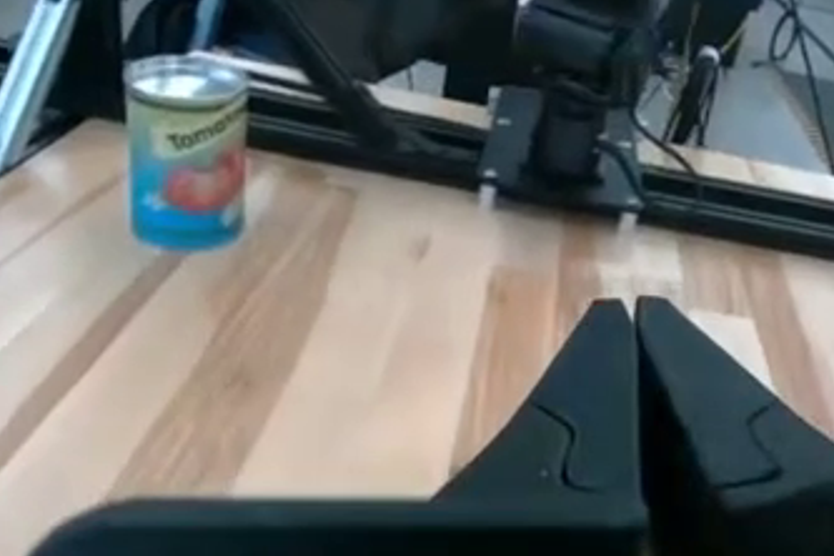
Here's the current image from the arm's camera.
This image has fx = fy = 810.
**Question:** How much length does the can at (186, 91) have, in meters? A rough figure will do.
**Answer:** 0.12 meters.

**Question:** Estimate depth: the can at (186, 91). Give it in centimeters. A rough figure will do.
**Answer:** 46 centimeters.

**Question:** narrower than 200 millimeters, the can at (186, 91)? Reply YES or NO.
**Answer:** YES.

